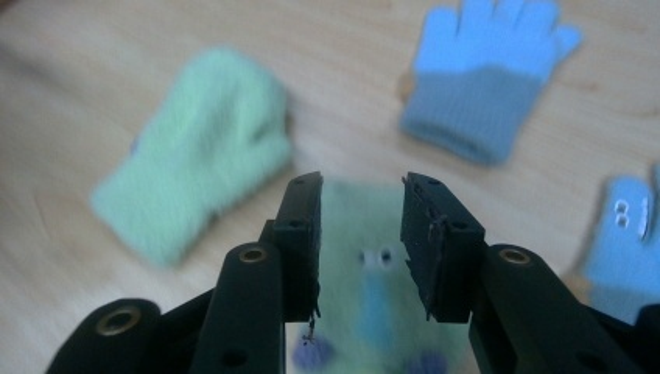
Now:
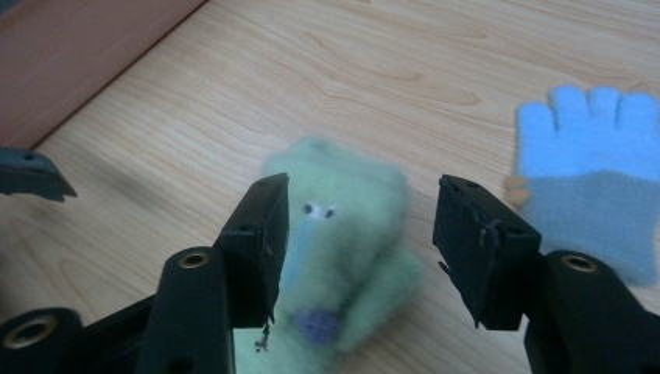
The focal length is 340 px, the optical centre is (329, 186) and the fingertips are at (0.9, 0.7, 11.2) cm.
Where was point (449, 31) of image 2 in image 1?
out of view
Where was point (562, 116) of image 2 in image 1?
[465, 20]
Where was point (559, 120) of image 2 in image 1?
[461, 24]
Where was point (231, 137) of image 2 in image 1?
[146, 37]
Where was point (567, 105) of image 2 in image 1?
[473, 9]
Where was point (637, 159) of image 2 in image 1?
[524, 58]
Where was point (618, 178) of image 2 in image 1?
[501, 72]
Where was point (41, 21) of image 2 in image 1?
out of view
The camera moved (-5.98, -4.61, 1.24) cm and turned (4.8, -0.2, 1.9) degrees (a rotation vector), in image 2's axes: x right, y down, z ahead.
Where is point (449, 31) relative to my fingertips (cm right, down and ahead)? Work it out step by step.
In image 1: out of view, so can't triangulate
Estimated depth ≈ 25.9 cm
Right of the camera = (x − centre x) × depth ÷ focal length = (449 − 329) × 25.9 ÷ 340 = 9.1 cm
Down from the camera = (y − centre y) × depth ÷ focal length = (31 − 186) × 25.9 ÷ 340 = -11.8 cm
From the fingertips = (right, down, depth) − fingertips = (9.1, -11.8, 25.9) − (0.9, 0.7, 11.2) = (8.2, -12.5, 14.7) cm
Between the fingers? no
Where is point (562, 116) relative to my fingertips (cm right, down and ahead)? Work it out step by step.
In image 1: (465, 20)
Lens distortion: small
Corrected for the turn = (465, 20) rotated by (-4.8, 0.2, -1.9) degrees = (456, 50)
Disparity in x = 456 − 562 = -106 px
Pixels from centre = 456 − 329 = 127 px
Depth = (focal length × move right − pixels from centre × move ahead) ÷ disparity = (340 × (-5.98) − 127 × 1.24) ÷ (-106) = (-2033.2 − 157.48) ÷ (-106) = -2190.68 ÷ (-106) = 20.7 cm
Right of the camera ≈ 14.4 cm
Down from the camera ≈ -4.3 cm
From the fingertips = (right, down, depth) − fingertips = (14.4, -4.3, 20.7) − (0.9, 0.7, 11.2) = (13.5, -5.0, 9.5) cm
Between the fingers? no
